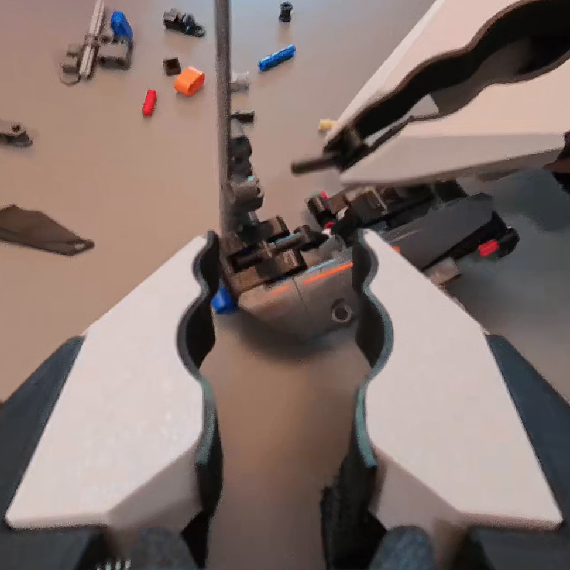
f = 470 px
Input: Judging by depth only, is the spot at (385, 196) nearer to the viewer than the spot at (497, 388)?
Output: No
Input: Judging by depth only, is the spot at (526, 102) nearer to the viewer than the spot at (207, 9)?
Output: Yes
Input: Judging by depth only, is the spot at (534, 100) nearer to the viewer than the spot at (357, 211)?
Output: Yes
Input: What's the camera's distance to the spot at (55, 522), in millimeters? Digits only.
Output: 62
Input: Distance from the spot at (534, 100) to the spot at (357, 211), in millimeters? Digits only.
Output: 67
